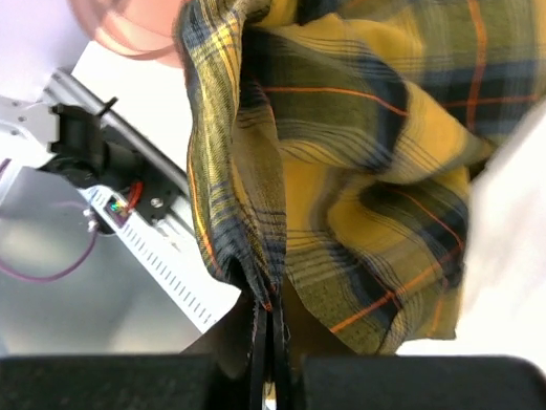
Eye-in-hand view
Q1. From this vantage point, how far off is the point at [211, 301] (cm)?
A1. 50.7 cm.

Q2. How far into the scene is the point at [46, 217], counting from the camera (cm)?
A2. 69.8 cm.

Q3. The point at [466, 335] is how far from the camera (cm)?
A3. 37.1 cm.

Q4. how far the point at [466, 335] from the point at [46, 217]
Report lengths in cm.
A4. 66.2 cm.

